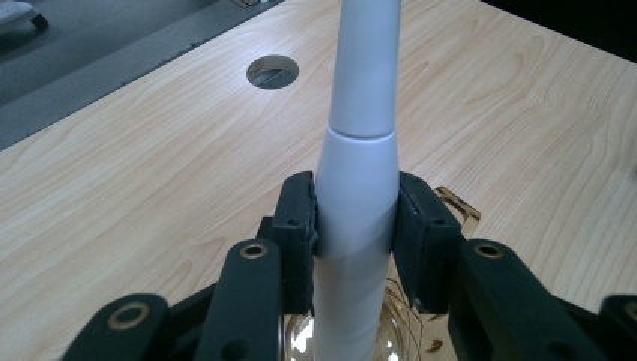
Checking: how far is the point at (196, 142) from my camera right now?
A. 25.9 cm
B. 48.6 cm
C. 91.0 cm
A. 25.9 cm

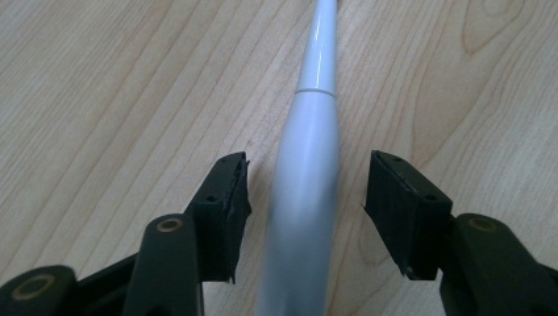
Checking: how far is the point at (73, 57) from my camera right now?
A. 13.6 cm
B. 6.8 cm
A. 13.6 cm

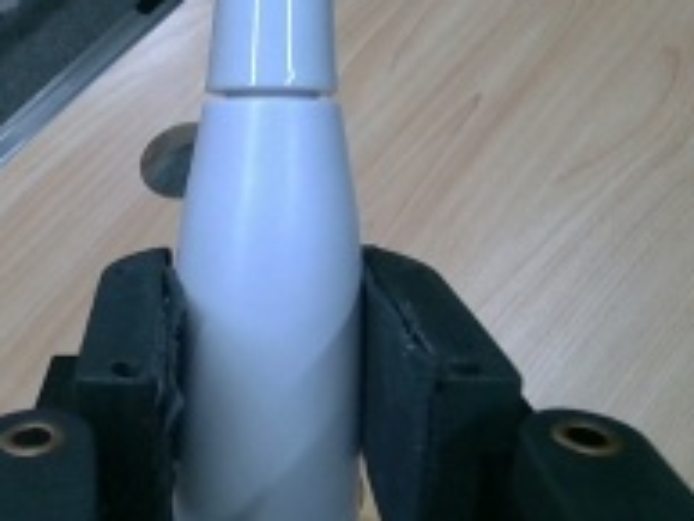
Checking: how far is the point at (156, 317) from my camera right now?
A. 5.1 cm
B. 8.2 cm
B. 8.2 cm

